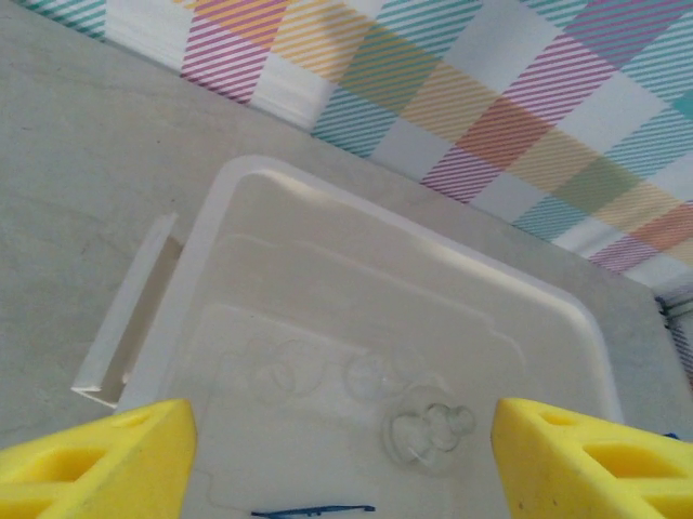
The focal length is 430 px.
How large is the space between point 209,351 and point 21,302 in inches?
5.78

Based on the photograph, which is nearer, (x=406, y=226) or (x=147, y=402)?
(x=147, y=402)

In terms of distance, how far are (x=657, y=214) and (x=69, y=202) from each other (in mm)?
769

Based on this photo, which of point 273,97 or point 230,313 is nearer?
point 230,313

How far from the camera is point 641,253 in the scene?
716 millimetres

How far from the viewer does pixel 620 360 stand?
2.095ft

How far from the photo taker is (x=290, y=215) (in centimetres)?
29.6

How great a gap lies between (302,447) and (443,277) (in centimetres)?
18.8

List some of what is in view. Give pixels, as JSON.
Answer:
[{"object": "clear glass flask", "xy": [426, 436]}]

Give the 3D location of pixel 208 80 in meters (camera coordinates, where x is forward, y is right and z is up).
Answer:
(0.519, -0.162, 0.222)

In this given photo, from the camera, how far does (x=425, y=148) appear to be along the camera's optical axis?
57.5cm

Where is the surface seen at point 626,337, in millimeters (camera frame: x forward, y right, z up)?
(676, 459, -124)

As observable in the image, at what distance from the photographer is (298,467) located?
1.164ft

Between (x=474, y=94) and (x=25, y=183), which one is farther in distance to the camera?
(x=474, y=94)

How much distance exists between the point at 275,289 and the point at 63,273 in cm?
17.3

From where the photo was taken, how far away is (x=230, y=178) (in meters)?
0.253

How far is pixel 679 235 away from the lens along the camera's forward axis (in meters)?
0.670

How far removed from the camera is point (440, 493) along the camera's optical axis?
403 mm
